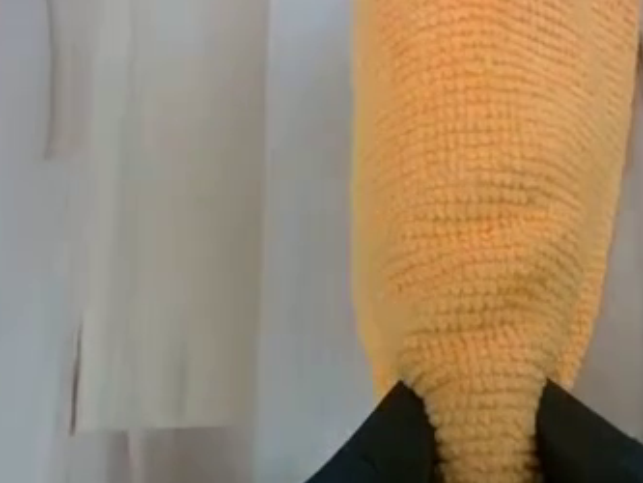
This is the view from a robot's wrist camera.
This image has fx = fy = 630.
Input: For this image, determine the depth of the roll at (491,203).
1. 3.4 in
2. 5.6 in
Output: 1.
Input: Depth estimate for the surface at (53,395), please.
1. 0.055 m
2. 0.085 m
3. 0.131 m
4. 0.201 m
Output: 3.
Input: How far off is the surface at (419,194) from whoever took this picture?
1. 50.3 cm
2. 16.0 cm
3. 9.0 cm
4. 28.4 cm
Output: 3.
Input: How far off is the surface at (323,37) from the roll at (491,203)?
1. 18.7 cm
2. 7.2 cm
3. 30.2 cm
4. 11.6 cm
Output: 2.
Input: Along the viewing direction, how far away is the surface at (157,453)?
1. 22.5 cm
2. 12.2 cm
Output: 2.
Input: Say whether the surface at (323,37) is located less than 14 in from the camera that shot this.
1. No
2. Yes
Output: 2.
